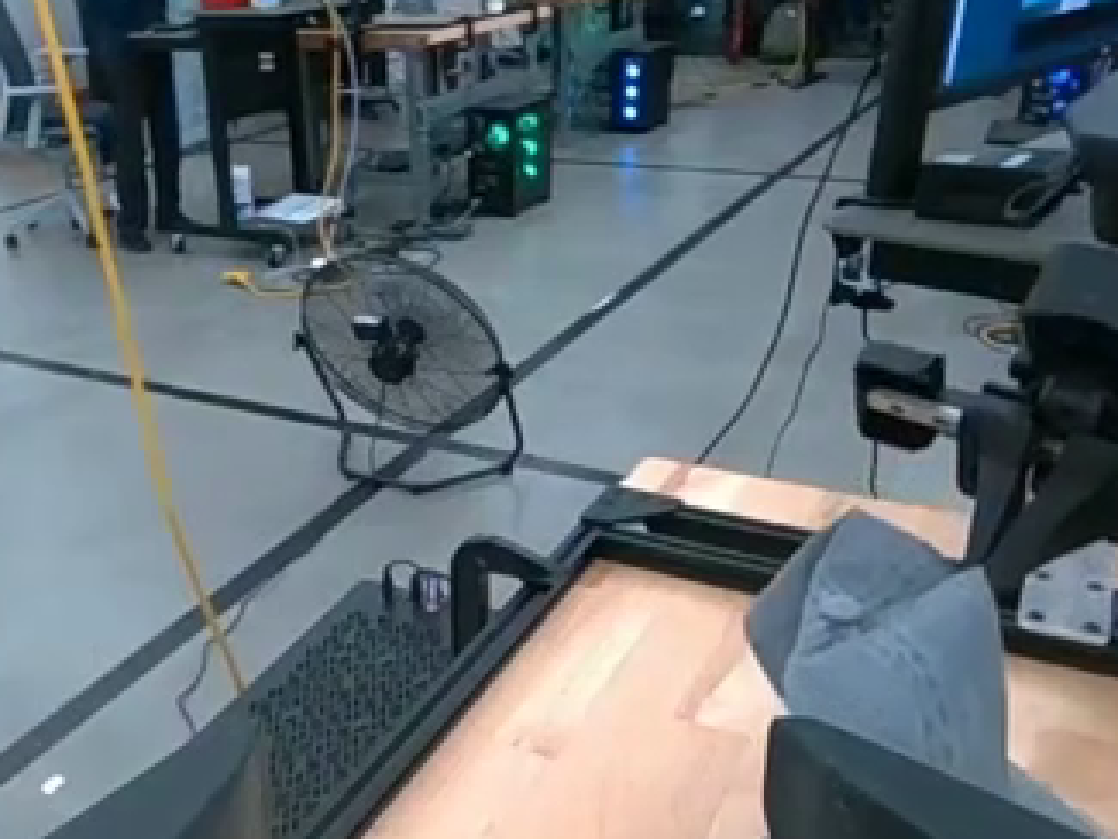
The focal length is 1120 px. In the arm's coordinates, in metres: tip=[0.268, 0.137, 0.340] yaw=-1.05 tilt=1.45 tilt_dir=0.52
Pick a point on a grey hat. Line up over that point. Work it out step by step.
Grey hat: at (906, 630)
Where the gripper would land: below the image
Gap right in the image ≈ 0.171 m
Gap up in the image ≈ 0.265 m
Image right, in the arm's axes = (cos(yaw), sin(yaw)) = (cos(-1.05), sin(-1.05)) = (0.498, -0.867)
Image up, in the arm's axes = (-sin(yaw), cos(yaw)) = (0.867, 0.498)
Move = gap right × image right + gap up × image up = 0.171 × (0.498, -0.867) + 0.265 × (0.867, 0.498) = (0.315, -0.016) m
Target = tip + move = (0.268, 0.137) + (0.315, -0.016) = (0.583, 0.121) m
Distance to move = √(0.315² + (-0.016)²) = 0.315 m
Lined up before moving (within 0.02 m)? 0.315 ≥ 0.02, so no
